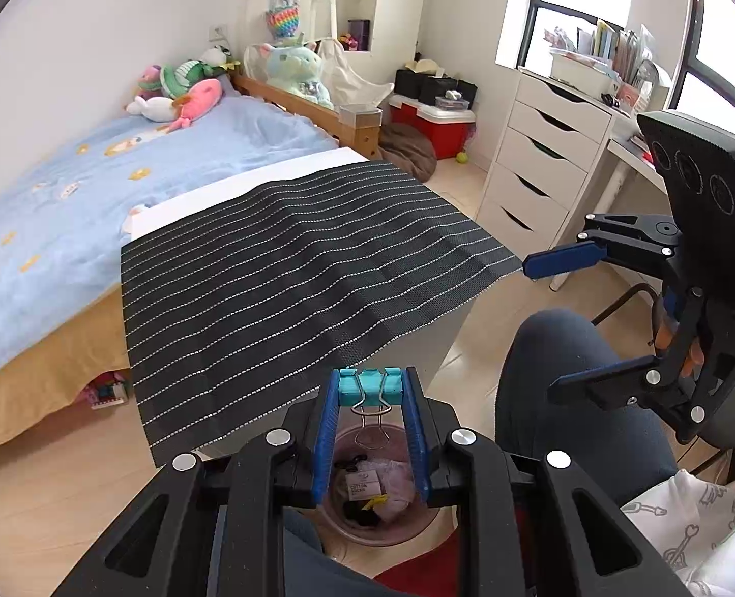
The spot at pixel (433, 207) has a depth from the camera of 16.1 inches.
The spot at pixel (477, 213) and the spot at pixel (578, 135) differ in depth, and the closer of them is the spot at pixel (578, 135).
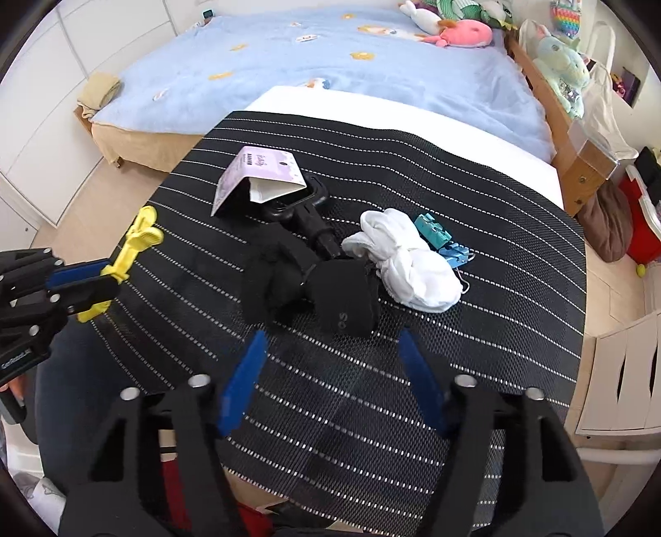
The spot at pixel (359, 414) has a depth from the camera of 5.0 inches.
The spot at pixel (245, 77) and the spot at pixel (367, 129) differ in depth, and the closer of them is the spot at pixel (367, 129).
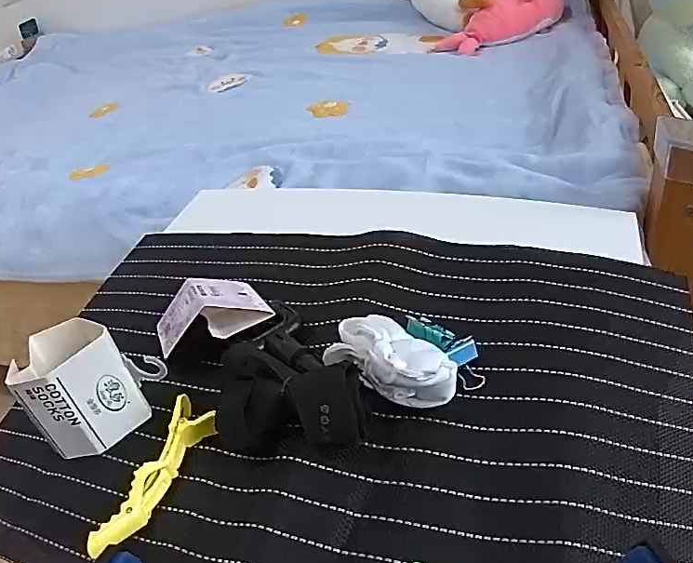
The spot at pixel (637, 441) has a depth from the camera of 10.0 inches.
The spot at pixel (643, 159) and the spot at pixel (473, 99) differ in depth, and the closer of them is the spot at pixel (643, 159).
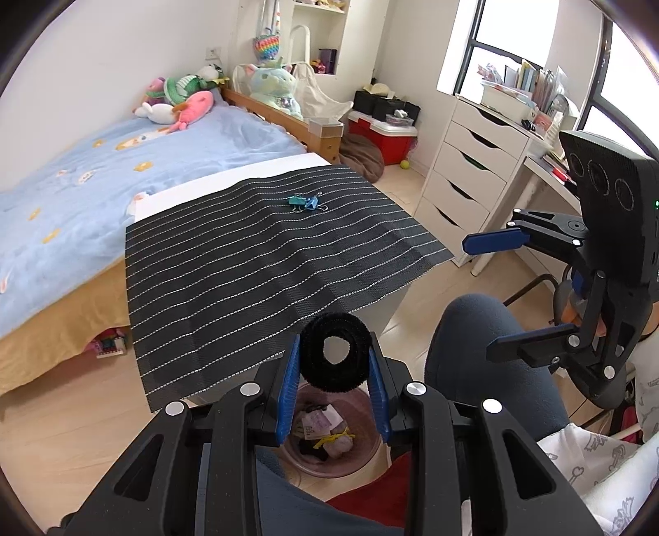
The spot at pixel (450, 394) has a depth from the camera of 11.3 inches.
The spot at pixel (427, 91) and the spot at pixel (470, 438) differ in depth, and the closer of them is the spot at pixel (470, 438).
